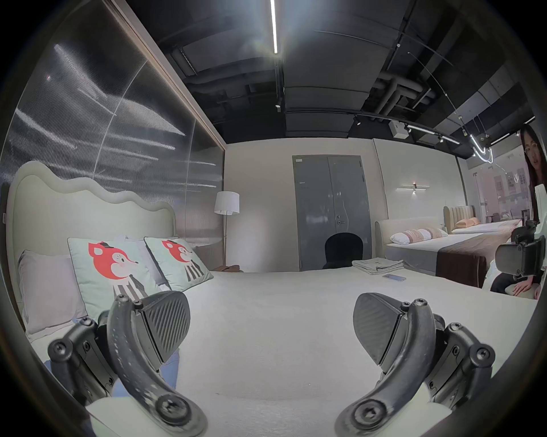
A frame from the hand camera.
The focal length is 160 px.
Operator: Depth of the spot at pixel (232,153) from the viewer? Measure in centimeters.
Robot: I'd say 313.0 centimeters.
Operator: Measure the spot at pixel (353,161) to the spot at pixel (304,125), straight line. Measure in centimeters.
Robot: I get 122.5 centimeters.
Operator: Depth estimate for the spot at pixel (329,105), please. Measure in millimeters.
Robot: 2112 millimeters.
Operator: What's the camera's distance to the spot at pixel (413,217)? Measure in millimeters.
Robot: Depth: 2661 millimeters.
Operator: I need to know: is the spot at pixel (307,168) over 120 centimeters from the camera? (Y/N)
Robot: Y
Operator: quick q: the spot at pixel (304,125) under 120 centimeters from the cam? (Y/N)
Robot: N
